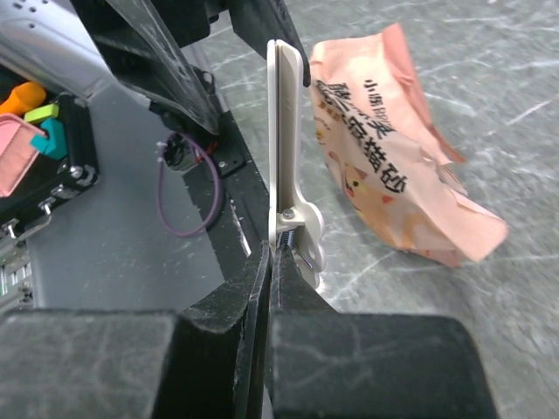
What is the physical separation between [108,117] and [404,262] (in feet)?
2.121

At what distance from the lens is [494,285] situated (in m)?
0.408

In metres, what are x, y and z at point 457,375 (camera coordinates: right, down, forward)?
(0.015, 0.015, 0.030)

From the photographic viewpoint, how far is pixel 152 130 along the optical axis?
66.2cm

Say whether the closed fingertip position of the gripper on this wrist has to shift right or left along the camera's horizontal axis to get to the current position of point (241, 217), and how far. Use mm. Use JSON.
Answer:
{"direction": "left", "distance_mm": 65}

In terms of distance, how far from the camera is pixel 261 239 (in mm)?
526

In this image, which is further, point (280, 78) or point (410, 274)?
point (410, 274)

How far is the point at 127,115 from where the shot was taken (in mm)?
698

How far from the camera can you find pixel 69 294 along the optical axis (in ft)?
2.046

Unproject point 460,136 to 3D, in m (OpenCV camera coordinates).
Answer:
(0.240, -0.098, 0.469)

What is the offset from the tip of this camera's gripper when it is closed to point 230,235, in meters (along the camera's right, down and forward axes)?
(-0.082, 0.025, 0.393)

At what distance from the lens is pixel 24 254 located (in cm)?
69.3

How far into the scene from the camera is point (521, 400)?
37.1 centimetres

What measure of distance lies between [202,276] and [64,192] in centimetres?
33.7

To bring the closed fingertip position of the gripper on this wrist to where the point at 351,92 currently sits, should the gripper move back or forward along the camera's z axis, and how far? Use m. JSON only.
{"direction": "forward", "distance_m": 0.195}

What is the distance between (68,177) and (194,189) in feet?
0.800

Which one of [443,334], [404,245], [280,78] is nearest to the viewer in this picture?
[443,334]

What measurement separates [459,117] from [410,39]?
0.157m

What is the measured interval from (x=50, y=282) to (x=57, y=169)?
0.707 ft

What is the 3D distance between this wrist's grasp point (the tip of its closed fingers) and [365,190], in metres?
0.242

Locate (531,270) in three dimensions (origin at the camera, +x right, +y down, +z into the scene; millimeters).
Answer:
(289, 74, 400)

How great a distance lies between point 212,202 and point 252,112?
0.566 ft

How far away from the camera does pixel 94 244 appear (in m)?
0.634

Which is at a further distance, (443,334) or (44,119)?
(44,119)

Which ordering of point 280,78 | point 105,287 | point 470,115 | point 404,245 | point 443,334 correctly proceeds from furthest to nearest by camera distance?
point 105,287 > point 470,115 > point 404,245 > point 280,78 > point 443,334

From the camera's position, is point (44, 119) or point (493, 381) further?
point (44, 119)

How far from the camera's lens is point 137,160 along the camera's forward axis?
0.655m
